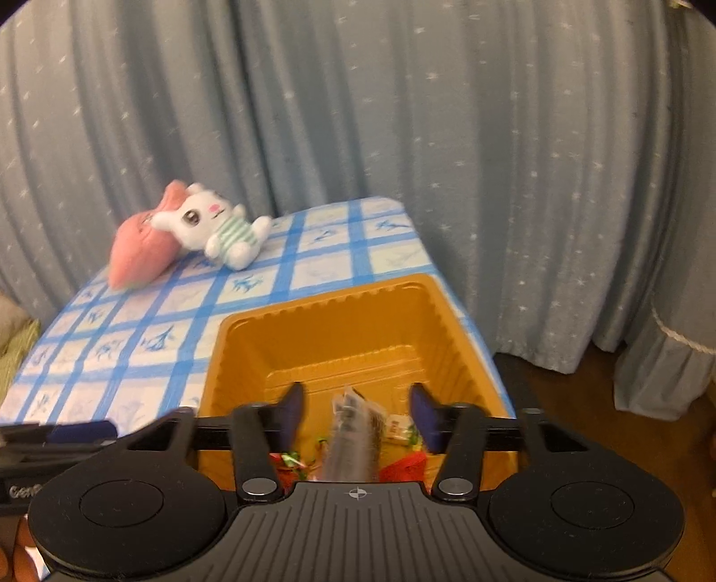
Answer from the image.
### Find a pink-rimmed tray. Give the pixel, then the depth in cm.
no pink-rimmed tray in view

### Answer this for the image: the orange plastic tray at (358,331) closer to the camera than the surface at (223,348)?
no

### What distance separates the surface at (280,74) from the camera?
51.6 centimetres

